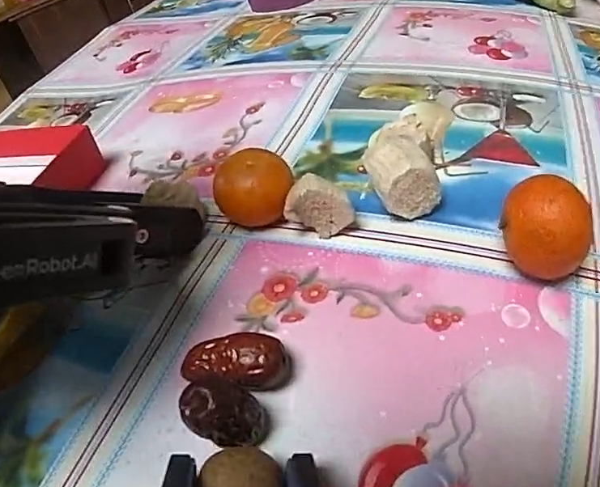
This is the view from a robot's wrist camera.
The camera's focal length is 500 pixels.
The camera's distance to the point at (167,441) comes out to 14 centimeters.
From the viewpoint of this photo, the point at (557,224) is 14 centimeters away.
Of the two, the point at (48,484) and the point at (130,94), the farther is the point at (130,94).
